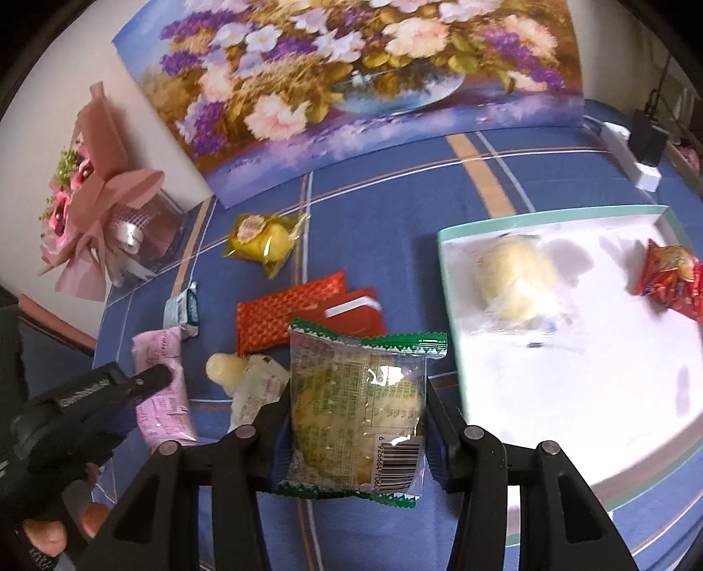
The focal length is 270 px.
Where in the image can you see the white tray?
(593,395)

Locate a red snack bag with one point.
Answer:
(668, 281)

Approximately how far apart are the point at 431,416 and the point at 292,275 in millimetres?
218

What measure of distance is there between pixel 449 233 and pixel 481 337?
0.084m

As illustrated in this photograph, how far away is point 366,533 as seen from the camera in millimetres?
151

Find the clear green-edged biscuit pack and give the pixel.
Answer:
(360,404)

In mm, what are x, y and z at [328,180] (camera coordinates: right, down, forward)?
(-35, -167, 322)

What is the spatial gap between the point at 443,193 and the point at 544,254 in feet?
0.440

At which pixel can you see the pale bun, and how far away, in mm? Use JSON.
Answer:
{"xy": [514, 281], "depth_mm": 150}

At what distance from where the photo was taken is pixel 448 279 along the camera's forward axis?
181mm

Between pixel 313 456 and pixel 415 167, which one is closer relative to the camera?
pixel 313 456

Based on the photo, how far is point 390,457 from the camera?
0.279ft

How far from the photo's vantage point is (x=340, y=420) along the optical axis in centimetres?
8.9

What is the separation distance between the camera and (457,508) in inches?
5.54

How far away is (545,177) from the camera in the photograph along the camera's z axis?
0.712ft

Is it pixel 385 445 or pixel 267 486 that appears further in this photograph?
pixel 385 445

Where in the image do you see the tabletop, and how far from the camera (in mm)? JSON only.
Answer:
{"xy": [549, 185], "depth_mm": 212}

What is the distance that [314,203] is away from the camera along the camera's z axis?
312mm

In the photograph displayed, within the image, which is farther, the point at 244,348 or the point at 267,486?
the point at 244,348

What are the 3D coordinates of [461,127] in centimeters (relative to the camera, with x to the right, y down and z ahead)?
(14.0, -24.0, 27.6)

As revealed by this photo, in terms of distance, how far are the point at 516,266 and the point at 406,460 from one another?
0.136 meters

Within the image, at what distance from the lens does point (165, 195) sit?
38.9cm
